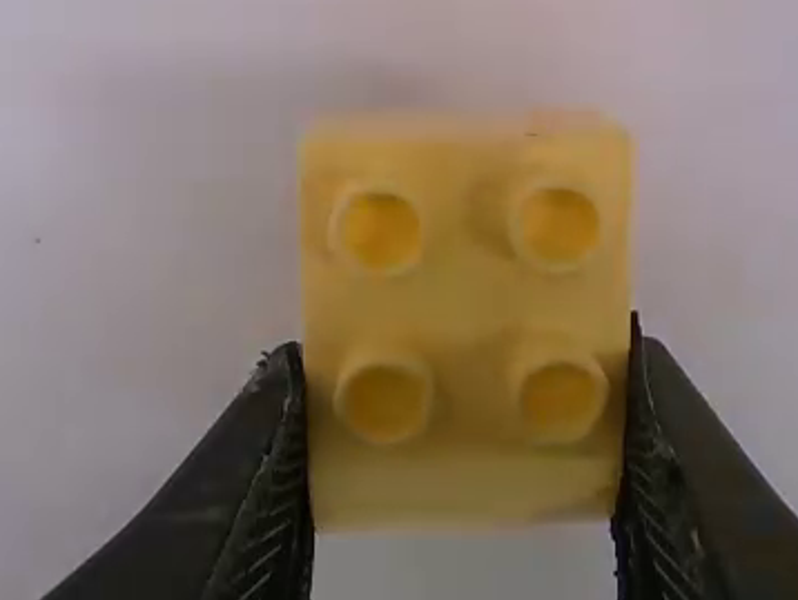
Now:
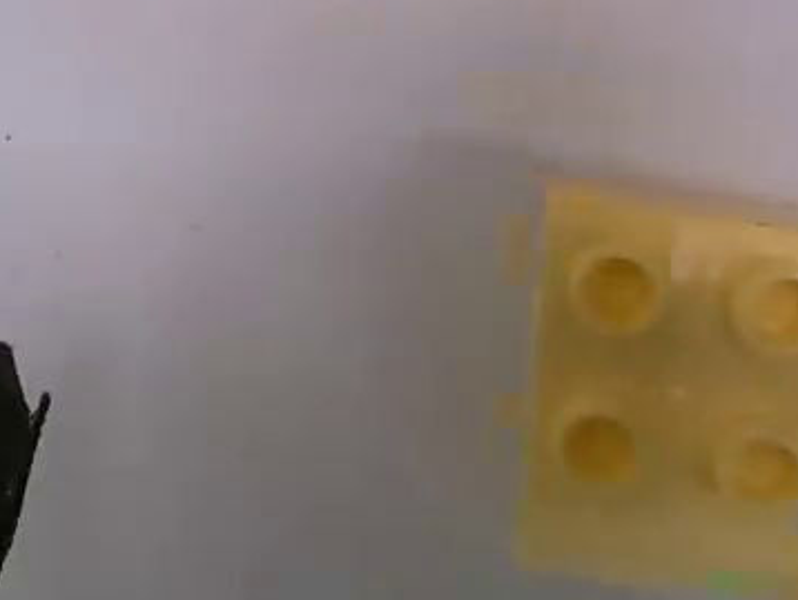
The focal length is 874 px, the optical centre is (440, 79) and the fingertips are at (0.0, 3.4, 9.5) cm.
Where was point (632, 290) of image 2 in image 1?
[398, 225]
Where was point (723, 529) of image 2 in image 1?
[520, 462]
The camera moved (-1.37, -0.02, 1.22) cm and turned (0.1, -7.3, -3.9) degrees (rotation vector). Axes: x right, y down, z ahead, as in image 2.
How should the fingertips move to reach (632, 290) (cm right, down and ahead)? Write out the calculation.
Match in image 1: (398, 225)
Lens distortion: small
Corrected for the turn = (398, 225) rotated by (-0.1, 7.3, 3.9) degrees = (500, 227)
Parallax in x = 500 - 632 = -132 px
Pixels from centre = 500 - 440 = 60 px
Depth = (focal length × move right - pixels from centre × move ahead) / parallax = (874 × (-1.37) - 60 × 1.22) / (-132) = (-1197.38 - 73.2) / (-132) = -1270.58 / (-132) = 9.6 cm
Right of the camera = (x - centre x) × depth / focal length = (632 - 440) × 9.6 / 874 = 2.1 cm
Down from the camera = (y - centre y) × depth / focal length = (290 - 79) × 9.6 / 874 = 2.3 cm
From the fingertips = (right, down, depth) - fingertips = (2.1, 2.3, 9.6) - (0.0, 3.4, 9.5) = (2.1, -1.1, 0.1) cm
If I closed now, would that point be between the fingertips? maybe
